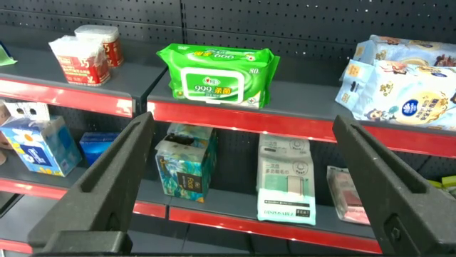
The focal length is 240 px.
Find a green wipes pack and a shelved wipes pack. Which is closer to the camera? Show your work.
Green wipes pack: pixel (221, 75), depth ≈ 40.9 cm
Shelved wipes pack: pixel (286, 188), depth ≈ 71.0 cm
Compare the depths: 40.9 < 71.0
Closer to the camera: green wipes pack
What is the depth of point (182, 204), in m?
0.711
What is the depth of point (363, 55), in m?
0.516
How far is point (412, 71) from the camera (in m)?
0.403
